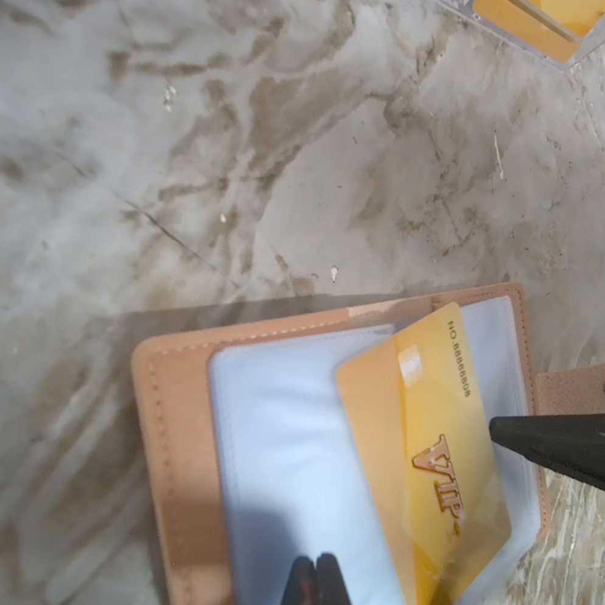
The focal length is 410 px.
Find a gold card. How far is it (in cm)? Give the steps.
Position in the image: (408, 387)
Edge pixels: (395, 334), (471, 582)
Apparent span = sqrt((471 - 395)^2 + (582 - 334)^2) = 259 px
Real span ≈ 8.3 cm
Distance from the camera = focal length * real span / apparent span = 410 * 8.3 / 259 = 13.1 cm
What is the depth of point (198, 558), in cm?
8.9
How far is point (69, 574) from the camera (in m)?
0.081
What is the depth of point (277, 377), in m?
0.099
